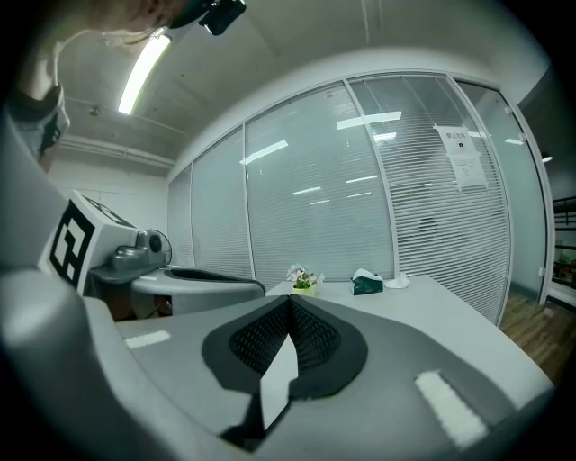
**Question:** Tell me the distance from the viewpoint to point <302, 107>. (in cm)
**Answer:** Approximately 96 centimeters.

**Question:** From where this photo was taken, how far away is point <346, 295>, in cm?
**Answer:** Point <346, 295> sits about 63 centimeters away.

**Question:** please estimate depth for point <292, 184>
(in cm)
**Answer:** 100 centimeters from the camera.

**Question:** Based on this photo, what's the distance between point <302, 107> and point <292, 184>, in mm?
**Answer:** The distance is about 736 millimeters.

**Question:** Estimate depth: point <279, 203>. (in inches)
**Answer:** Maybe 41 inches.

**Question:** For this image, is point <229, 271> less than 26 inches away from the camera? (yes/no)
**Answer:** No.

